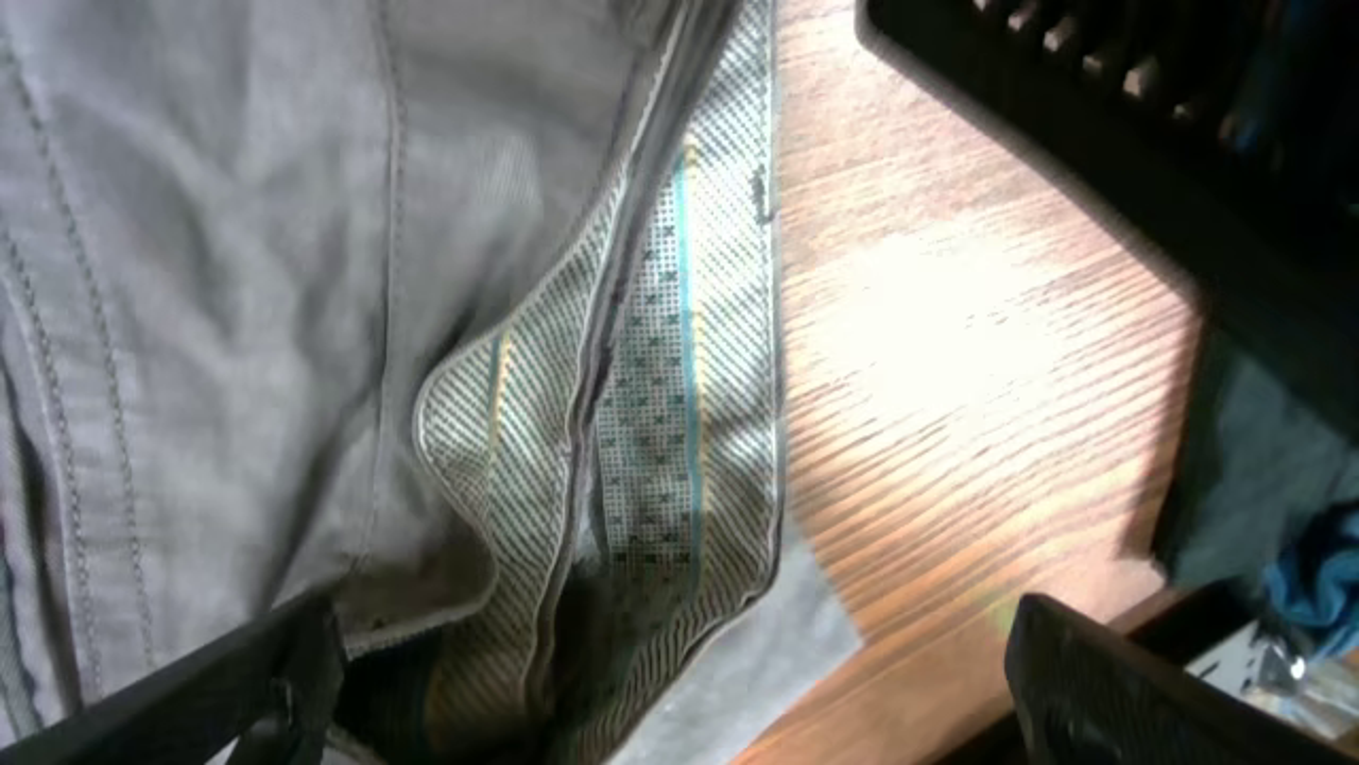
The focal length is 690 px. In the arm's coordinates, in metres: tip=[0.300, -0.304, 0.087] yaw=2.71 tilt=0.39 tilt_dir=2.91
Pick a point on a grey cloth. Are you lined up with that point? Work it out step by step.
Grey cloth: pixel (234, 253)
Where the gripper would land: (548, 401)
Error right in the image ≈ -0.061 m
Error up in the image ≈ 0.039 m
Image right, in the arm's axes = (cos(yaw), sin(yaw)) = (cos(2.71), sin(2.71)) = (-0.908, 0.418)
Image up, in the arm's axes = (-sin(yaw), cos(yaw)) = (-0.418, -0.908)
Move = error right · image right + error up · image up = -0.061 · (-0.908, 0.418) + 0.039 · (-0.418, -0.908) = (0.039, -0.061) m
Target = tip + move = (0.300, -0.304) + (0.039, -0.061) = (0.339, -0.365) m
Distance to move = √(0.039² + (-0.061)²) = 0.072 m
Lined up (within 0.02 m)? 0.072 ≥ 0.02, so no
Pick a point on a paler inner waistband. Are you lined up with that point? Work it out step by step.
Paler inner waistband: pixel (635, 426)
Where the gripper would land: (548, 401)
Error right in the image ≈ 0.023 m
Error up in the image ≈ -0.012 m
Image right, in the arm's axes = (cos(yaw), sin(yaw)) = (cos(2.71), sin(2.71)) = (-0.908, 0.418)
Image up, in the arm's axes = (-sin(yaw), cos(yaw)) = (-0.418, -0.908)
Move = error right · image right + error up · image up = 0.023 · (-0.908, 0.418) + (-0.012) · (-0.418, -0.908) = (-0.016, 0.021) m
Target = tip + move = (0.300, -0.304) + (-0.016, 0.021) = (0.284, -0.283) m
Distance to move = √((-0.016)² + 0.021²) = 0.026 m
Lined up (within 0.02 m)? 0.026 ≥ 0.02, so no
